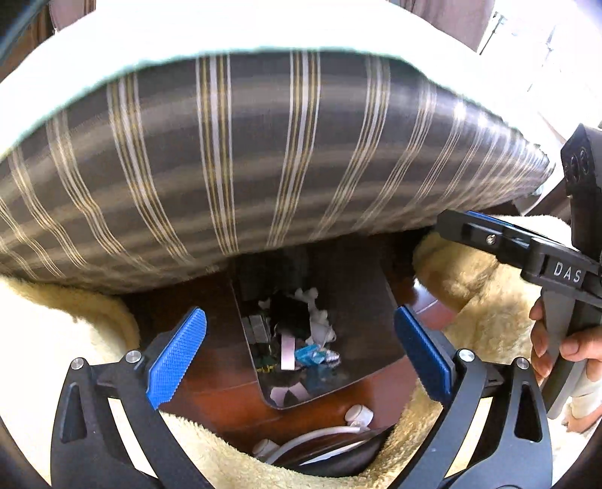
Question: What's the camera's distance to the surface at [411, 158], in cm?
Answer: The camera is 13.8 cm from the surface at [411, 158].

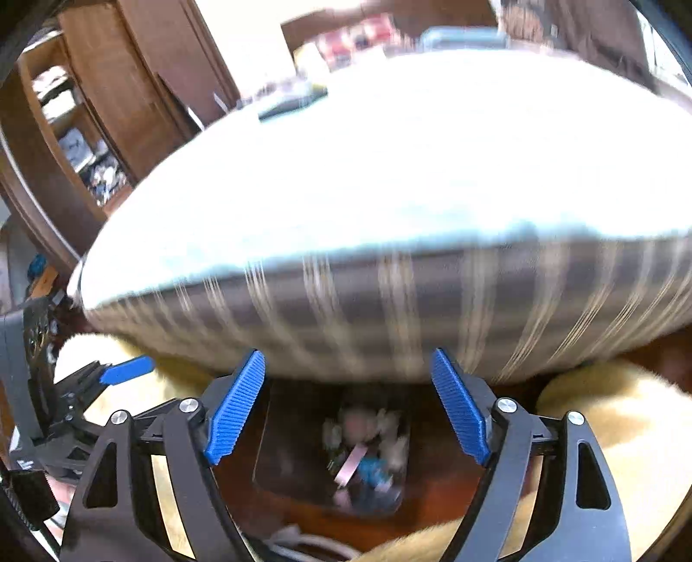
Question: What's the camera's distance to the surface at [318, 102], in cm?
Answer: The camera is 28.9 cm from the surface at [318, 102].

